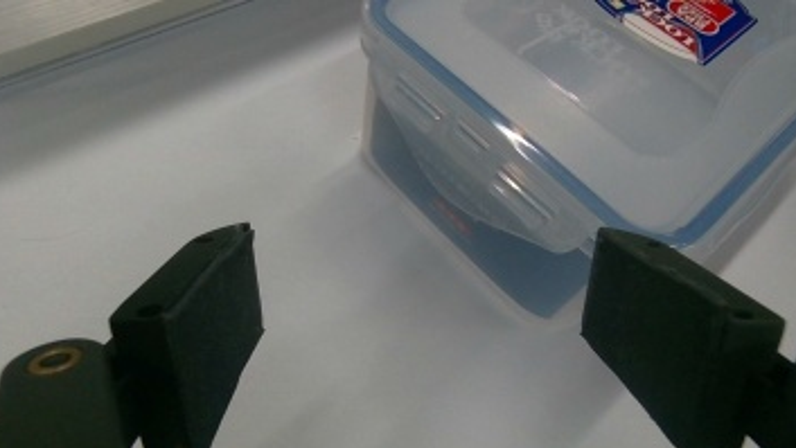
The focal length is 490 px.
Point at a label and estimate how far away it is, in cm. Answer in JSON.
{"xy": [691, 28], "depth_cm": 15.9}
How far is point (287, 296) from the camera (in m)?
0.172
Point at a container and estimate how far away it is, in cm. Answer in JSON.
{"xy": [573, 115], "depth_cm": 14.0}
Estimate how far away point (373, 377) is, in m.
0.162
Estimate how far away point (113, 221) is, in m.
0.175
